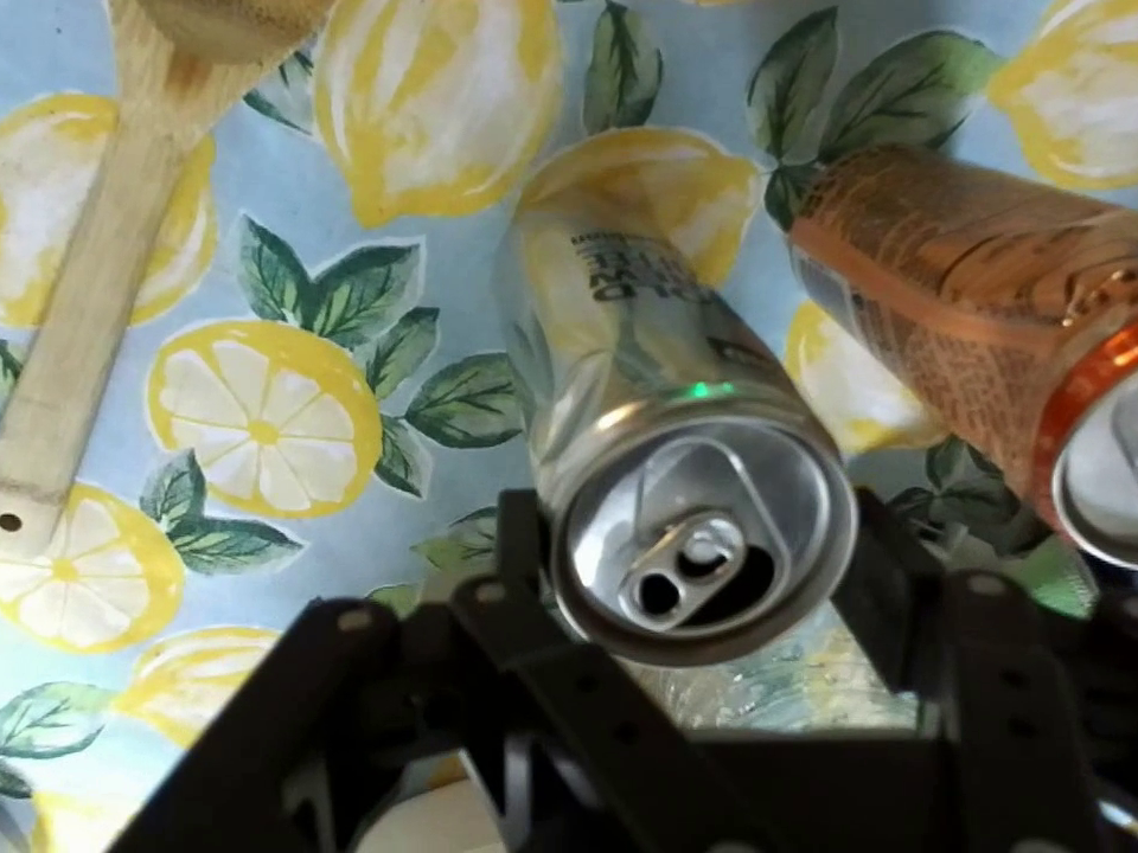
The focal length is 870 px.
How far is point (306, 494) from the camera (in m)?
0.314
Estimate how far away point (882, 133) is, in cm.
27.1
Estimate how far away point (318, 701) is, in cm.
9.9
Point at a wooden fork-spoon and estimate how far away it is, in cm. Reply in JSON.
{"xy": [76, 321], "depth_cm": 27.1}
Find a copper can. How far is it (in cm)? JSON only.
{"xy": [1047, 284], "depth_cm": 16.8}
